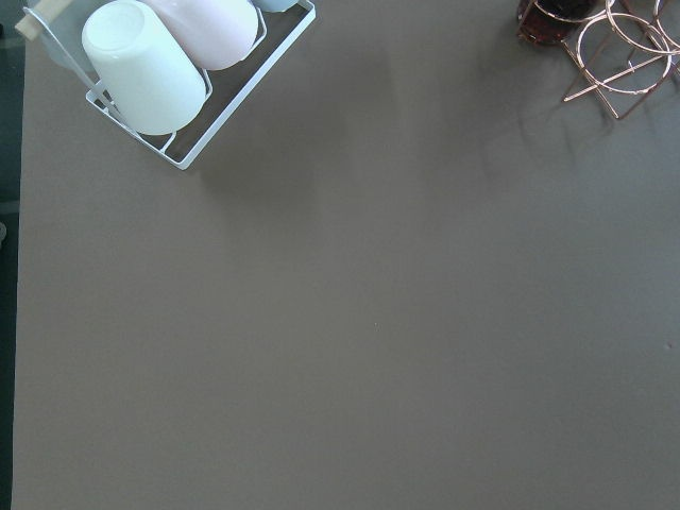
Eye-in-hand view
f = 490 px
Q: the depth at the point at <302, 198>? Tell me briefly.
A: 491 millimeters, roughly.
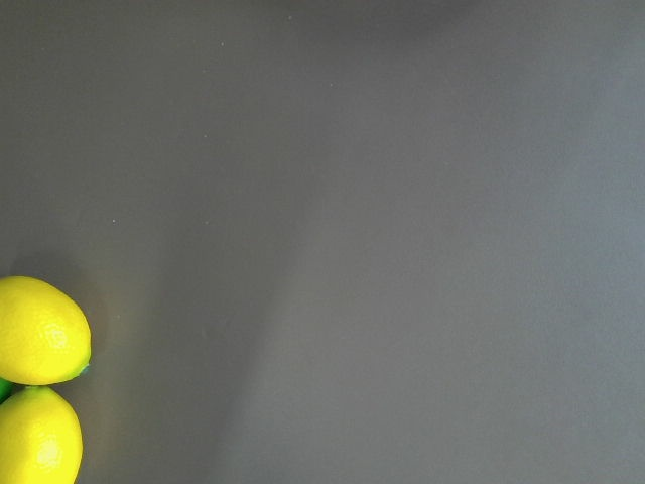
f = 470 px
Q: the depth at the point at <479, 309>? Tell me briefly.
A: 347 millimeters, roughly.
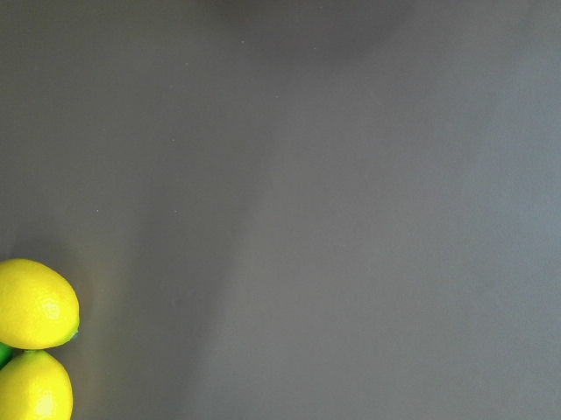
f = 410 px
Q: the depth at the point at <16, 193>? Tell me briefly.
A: 374 millimeters, roughly.
